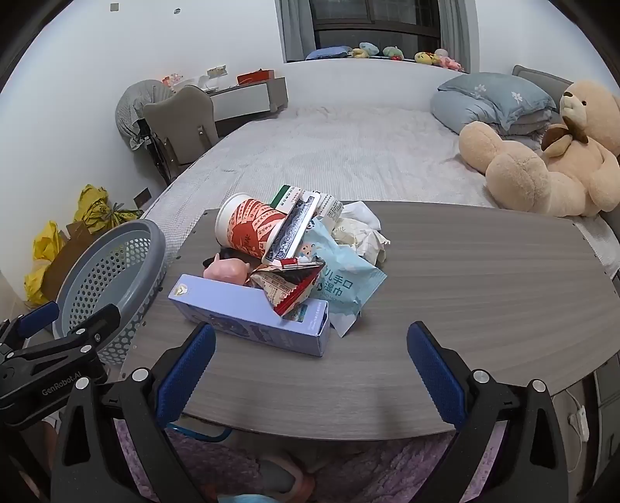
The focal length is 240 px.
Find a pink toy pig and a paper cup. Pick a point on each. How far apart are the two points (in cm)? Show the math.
Pink toy pig: pixel (233, 271), depth ≈ 24.0 cm
Paper cup: pixel (248, 224), depth ≈ 24.3 cm
Offset across the image ≈ 5.2 cm
Depth offset = 24.3 - 24.0 = 0.3 cm
Total distance = sqrt(offset across the image^2 + depth offset^2) = sqrt(5.2^2 + 0.3^2) = 5.2 cm
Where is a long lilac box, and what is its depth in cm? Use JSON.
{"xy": [235, 310], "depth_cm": 18.3}
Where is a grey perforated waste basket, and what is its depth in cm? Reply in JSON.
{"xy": [121, 269], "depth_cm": 38.0}
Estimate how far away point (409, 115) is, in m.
1.209
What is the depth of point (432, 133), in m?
0.938
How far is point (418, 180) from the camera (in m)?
0.582
